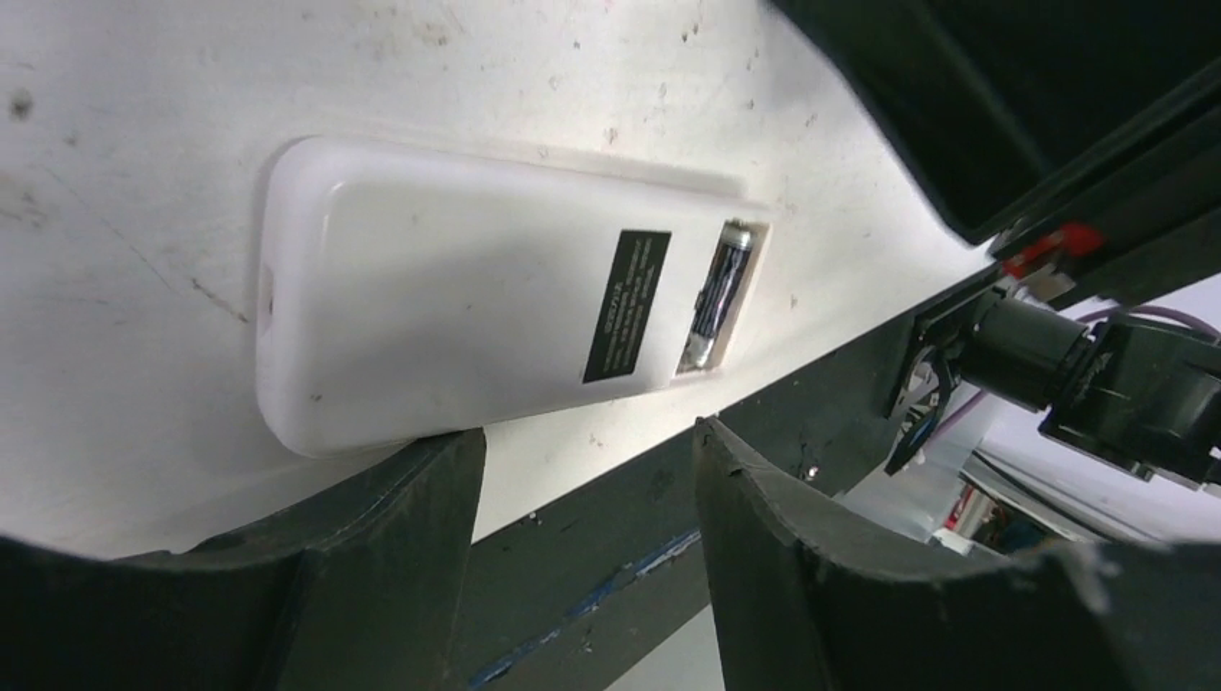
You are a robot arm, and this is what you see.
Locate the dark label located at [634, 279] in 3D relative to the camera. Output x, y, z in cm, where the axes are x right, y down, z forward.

(0.6, -1.7, 14.1)

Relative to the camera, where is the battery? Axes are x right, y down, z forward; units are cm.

(3.5, -2.9, 16.8)

